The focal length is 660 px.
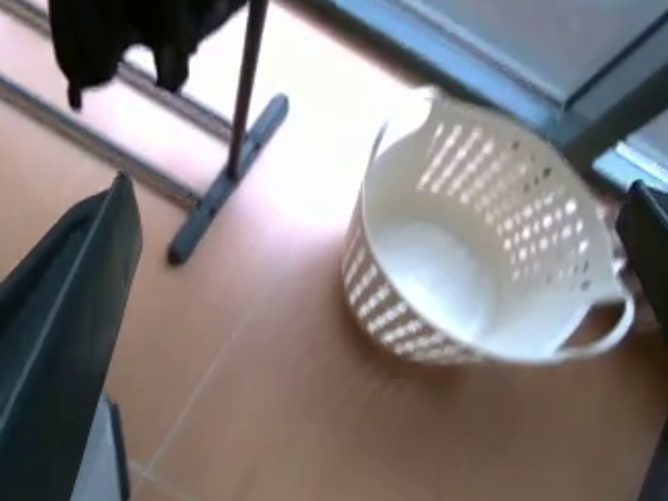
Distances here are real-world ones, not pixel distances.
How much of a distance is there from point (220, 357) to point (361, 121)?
0.560 m

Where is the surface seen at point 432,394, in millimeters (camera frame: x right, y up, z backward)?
(186, -271, -1243)

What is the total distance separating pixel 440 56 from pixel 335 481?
87.5 centimetres

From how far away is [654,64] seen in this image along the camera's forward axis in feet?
3.359

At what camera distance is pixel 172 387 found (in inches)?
43.84

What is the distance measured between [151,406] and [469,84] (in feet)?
2.920

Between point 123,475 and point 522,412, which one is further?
point 522,412

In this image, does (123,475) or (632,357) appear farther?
(632,357)

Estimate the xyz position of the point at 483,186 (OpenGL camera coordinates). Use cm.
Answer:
(28.3, 12.0, -124.0)

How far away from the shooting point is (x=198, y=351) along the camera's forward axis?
3.753 ft

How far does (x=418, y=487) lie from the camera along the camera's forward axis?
1193 millimetres

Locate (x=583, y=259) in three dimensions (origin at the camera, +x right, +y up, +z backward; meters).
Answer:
(0.407, -0.015, -1.071)

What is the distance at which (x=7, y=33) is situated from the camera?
1233 millimetres

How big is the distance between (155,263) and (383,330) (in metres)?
0.420

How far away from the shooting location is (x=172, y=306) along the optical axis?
1.155 meters

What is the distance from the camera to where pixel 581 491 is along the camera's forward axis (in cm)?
126.9

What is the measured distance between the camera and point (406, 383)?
4.051 ft

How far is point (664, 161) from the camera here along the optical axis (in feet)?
4.463

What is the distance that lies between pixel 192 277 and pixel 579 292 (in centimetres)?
65.9

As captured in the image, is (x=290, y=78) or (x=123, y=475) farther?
(x=290, y=78)

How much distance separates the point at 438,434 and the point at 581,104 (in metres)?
0.705
